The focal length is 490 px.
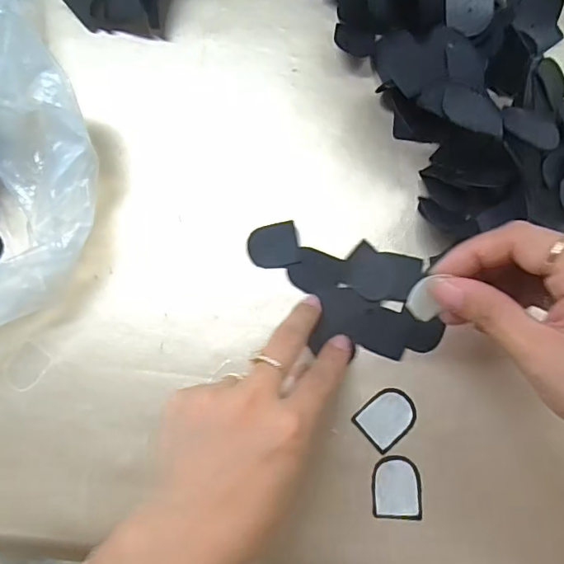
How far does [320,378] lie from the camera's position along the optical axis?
264mm

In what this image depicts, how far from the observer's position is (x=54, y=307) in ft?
1.048

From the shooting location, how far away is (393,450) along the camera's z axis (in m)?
0.289

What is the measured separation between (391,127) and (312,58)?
7.4 cm

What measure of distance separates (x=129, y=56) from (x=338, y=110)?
152 mm

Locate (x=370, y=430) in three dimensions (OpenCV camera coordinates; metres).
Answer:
(0.052, 0.088, 0.292)

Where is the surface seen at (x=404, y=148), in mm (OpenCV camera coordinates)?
(79, -86, 318)

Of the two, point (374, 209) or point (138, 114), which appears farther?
point (138, 114)

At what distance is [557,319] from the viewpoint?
0.689 feet

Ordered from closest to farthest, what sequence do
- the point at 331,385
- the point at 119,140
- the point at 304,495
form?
1. the point at 331,385
2. the point at 304,495
3. the point at 119,140

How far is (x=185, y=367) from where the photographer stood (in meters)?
0.306

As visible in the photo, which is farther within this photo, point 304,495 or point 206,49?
point 206,49

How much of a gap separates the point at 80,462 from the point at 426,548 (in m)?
0.211

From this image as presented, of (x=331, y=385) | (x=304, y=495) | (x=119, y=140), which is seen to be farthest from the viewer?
(x=119, y=140)

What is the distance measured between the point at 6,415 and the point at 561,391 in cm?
31.0

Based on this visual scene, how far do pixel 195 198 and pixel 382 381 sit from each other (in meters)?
0.169

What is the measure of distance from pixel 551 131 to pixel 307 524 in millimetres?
266

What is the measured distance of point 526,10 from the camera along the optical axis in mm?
318

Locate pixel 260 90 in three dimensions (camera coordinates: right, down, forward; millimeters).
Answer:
(-15, -132, 340)

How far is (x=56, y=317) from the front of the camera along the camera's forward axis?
1.047ft

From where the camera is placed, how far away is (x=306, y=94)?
33.5 cm

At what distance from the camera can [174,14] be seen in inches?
13.77

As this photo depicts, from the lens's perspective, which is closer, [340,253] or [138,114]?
[340,253]
